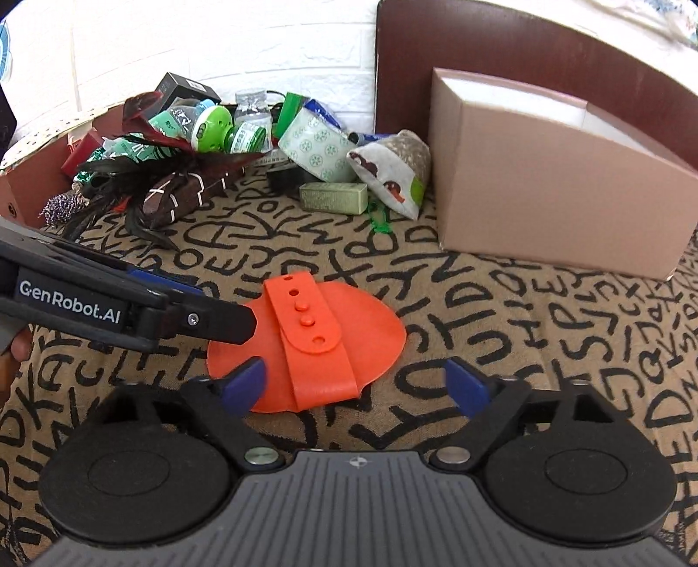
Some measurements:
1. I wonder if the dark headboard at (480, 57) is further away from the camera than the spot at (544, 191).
yes
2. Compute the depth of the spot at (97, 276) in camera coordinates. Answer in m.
0.071 metres from the camera.
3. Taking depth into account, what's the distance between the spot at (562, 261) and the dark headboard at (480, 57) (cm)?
roughly 33.5 centimetres
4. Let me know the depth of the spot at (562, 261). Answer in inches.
Maybe 9.2 inches.
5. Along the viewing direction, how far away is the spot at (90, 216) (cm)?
Estimated at 23.9 centimetres.
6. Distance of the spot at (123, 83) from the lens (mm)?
415 millimetres or so.
